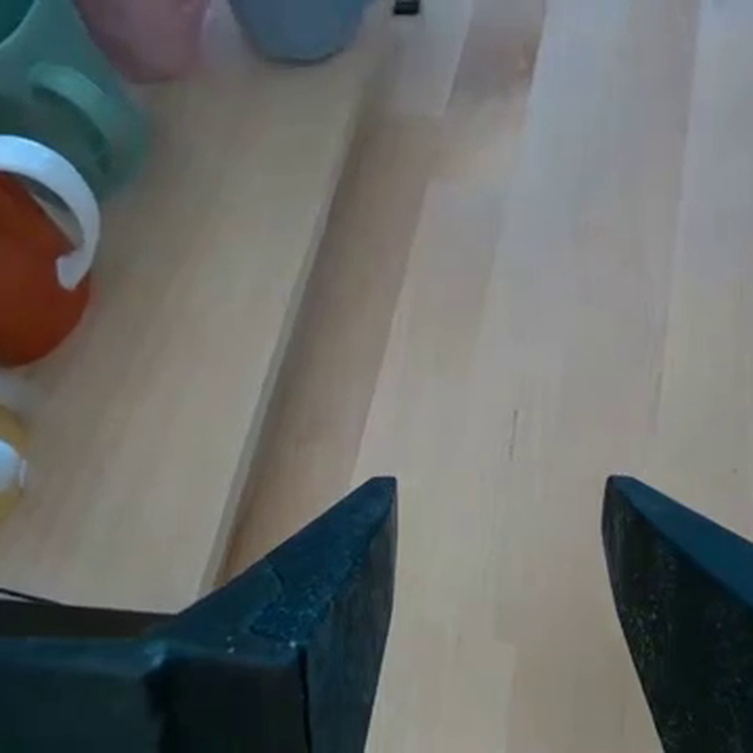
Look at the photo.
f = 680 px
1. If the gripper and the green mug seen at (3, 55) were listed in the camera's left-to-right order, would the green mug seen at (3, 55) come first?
Yes
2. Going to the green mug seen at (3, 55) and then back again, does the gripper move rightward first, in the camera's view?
No
